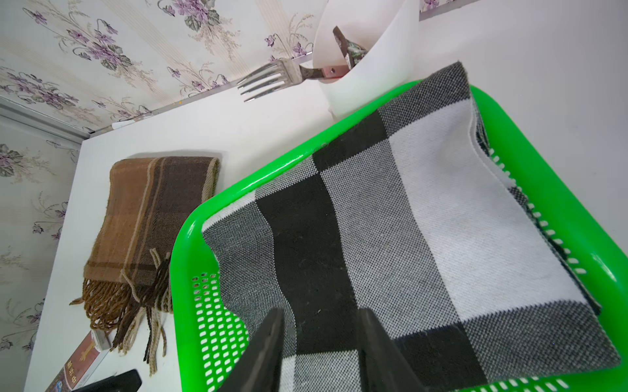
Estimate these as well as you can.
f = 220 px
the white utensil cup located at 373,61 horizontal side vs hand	right
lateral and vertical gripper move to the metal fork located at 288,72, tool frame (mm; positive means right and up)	[-27, 92]
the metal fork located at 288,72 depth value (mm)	214
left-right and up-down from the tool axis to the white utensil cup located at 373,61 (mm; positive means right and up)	[49, 100]
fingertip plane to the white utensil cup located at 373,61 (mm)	157
